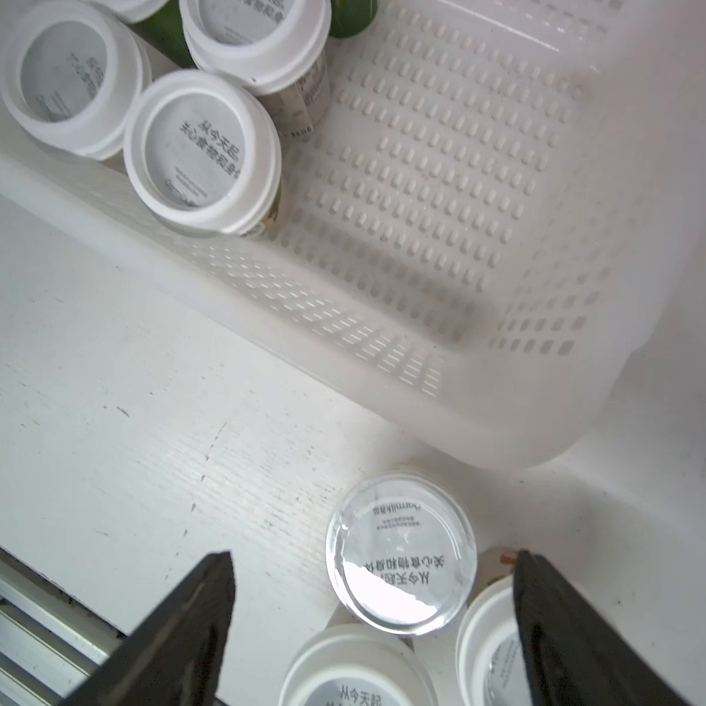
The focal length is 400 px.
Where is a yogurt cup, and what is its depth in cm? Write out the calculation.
Position in the image: (203, 160)
Edge pixels: (124, 155), (280, 152)
Size in the image = sqrt((280 - 124)^2 + (155 - 152)^2) = 156 px
True size ≈ 7.1 cm
Depth = focal length * true size / size in the image = 400 * 7.1 / 156 = 18.2 cm
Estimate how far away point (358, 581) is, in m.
0.19
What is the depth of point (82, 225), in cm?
16.3
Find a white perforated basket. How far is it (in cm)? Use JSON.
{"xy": [509, 170], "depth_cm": 24.9}
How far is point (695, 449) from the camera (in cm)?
23.0
